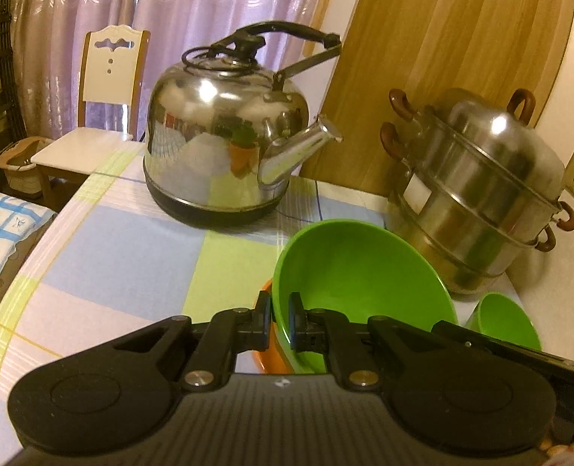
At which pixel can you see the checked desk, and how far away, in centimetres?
119,254, 29 cm
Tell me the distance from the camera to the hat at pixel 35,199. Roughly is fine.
I can't see the hat here.
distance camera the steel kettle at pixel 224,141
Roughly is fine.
About 29 cm
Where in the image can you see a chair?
100,103
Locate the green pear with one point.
There isn't a green pear in this view.
